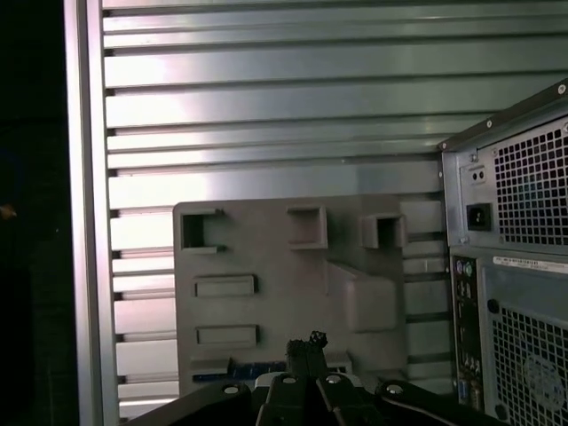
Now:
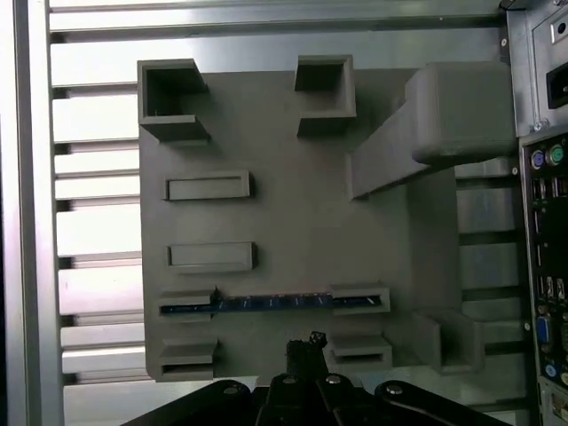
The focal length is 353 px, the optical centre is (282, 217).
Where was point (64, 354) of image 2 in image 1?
[120, 403]
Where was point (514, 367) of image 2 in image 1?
hidden
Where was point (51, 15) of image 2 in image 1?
[108, 157]
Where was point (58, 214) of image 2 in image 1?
[115, 302]
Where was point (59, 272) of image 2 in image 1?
[117, 344]
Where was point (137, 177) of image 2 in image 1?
[172, 276]
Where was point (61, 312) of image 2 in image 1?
[118, 374]
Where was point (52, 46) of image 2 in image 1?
[110, 179]
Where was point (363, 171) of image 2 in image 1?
[333, 285]
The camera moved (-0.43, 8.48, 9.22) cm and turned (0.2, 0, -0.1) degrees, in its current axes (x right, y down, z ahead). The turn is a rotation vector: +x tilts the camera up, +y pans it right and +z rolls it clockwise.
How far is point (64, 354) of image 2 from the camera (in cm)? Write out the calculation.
Same point in image 1: (120, 403)
Lens distortion: small
Without the rotation = (120, 403) rotated by (-0.2, 0, 0.1) degrees = (119, 404)
Parallax in x = 119 - 64 = 55 px
Pixels from centre = 119 - 282 = -163 px
Depth = (focal length * move right - pixels from centre * move ahead) / parallax = (353 * (-0.43) - (-163) * 9.22) / 55 = (-151.79 - (-1502.86)) / 55 = 1351.07 / 55 = 24.6 cm
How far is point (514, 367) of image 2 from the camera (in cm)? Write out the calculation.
Same point in image 1: hidden, so can't triangulate
Depth: about 24.7 cm
